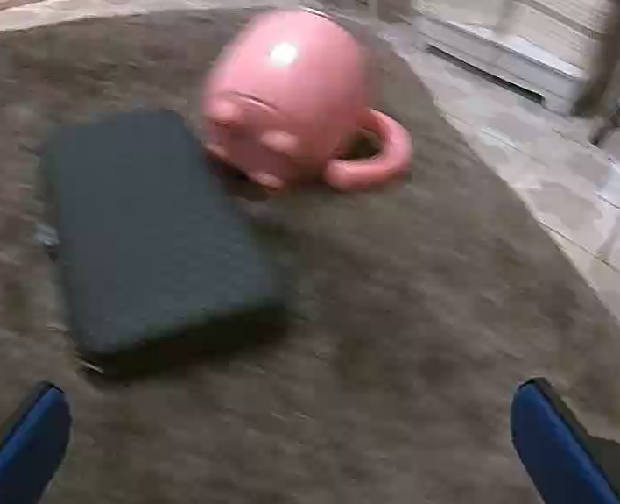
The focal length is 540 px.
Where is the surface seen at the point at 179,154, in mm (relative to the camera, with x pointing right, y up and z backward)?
(-62, 46, -250)

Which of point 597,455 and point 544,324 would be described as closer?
point 597,455

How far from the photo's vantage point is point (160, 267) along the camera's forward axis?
0.195 m

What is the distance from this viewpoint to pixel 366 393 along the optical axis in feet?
0.599

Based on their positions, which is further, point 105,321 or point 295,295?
point 295,295

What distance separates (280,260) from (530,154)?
4.772ft

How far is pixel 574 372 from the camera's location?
0.656 ft

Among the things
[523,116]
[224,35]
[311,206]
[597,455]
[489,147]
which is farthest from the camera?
[523,116]

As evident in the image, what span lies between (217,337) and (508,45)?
1918 millimetres

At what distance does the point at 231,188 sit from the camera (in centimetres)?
25.8

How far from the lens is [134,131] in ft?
0.860

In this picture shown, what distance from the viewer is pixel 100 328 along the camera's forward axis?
173 millimetres

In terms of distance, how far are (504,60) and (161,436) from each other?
197.6cm

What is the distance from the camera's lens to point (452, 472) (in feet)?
0.521

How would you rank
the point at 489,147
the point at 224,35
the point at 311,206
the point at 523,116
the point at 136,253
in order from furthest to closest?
1. the point at 523,116
2. the point at 489,147
3. the point at 224,35
4. the point at 311,206
5. the point at 136,253

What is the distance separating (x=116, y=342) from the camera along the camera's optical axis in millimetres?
170

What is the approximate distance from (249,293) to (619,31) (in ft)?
6.587

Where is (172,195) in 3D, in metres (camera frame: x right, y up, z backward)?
(-0.059, 0.024, -0.226)

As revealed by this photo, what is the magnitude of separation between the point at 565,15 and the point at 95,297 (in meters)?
1.894

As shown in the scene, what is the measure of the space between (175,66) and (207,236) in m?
0.188

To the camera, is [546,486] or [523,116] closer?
[546,486]

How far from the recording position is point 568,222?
124.6cm

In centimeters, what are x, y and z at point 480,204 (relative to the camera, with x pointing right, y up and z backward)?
(9.0, 2.4, -27.6)
